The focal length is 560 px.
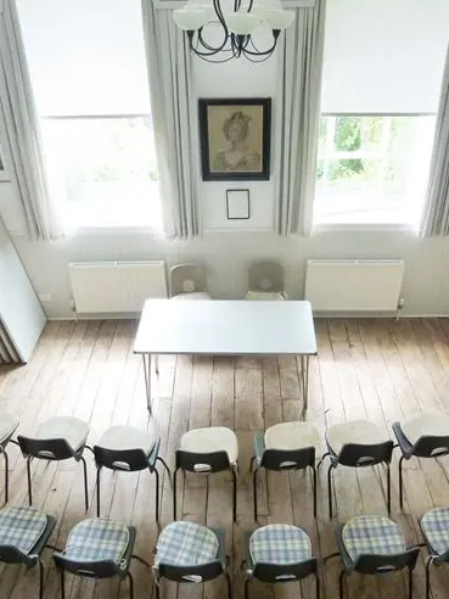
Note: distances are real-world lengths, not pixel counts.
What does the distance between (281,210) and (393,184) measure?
1242mm

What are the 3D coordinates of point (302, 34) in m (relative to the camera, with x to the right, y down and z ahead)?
(0.68, -2.30, 4.87)

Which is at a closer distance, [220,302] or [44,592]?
[44,592]

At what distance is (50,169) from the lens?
5.71 meters

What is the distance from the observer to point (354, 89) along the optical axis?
521cm

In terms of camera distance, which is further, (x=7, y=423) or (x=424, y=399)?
(x=424, y=399)

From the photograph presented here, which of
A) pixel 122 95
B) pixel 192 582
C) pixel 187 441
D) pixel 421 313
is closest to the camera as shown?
pixel 192 582

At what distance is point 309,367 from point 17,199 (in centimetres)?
346

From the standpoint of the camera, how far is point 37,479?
4684mm

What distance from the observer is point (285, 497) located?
14.7 ft

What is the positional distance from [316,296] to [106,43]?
3.32 metres

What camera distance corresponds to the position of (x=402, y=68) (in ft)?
16.7

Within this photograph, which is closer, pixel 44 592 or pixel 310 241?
pixel 44 592

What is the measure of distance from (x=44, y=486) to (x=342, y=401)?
276 centimetres

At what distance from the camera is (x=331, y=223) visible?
5.95m

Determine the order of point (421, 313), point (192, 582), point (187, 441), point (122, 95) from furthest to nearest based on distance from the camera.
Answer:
1. point (421, 313)
2. point (122, 95)
3. point (187, 441)
4. point (192, 582)

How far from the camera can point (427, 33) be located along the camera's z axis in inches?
195

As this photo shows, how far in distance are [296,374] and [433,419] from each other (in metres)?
1.53

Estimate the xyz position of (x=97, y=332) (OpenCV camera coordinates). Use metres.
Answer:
(-1.43, 0.38, 6.36)

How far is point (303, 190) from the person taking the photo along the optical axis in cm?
570

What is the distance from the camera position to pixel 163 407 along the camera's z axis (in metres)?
5.35

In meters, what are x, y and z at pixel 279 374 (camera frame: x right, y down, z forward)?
(0.55, 0.76, 5.69)

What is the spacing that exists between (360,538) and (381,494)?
2.73ft
